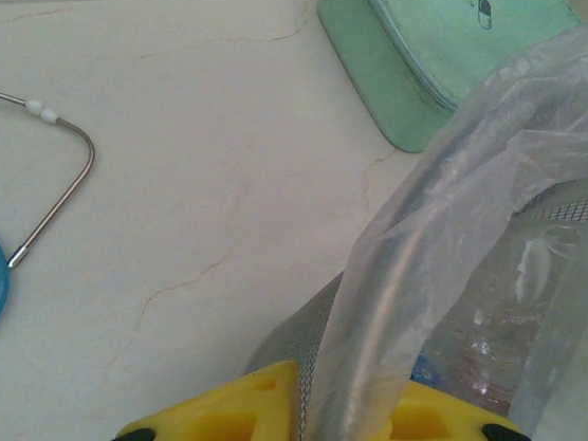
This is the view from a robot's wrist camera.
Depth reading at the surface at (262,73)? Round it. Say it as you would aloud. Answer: forty-three centimetres
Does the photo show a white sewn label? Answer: no
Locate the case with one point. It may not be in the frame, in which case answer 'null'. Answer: (437,60)
